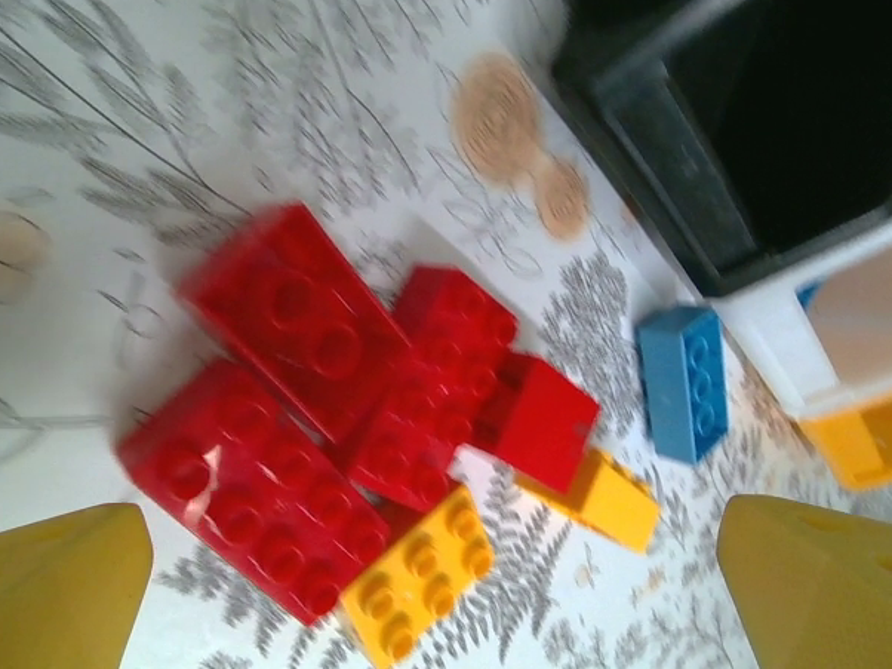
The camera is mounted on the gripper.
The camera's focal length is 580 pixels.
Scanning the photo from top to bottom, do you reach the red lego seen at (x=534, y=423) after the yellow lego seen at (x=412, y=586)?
no
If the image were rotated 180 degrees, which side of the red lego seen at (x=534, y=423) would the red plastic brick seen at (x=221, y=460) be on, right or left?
right
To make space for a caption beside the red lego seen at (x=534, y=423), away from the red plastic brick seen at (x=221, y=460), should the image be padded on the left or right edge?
right
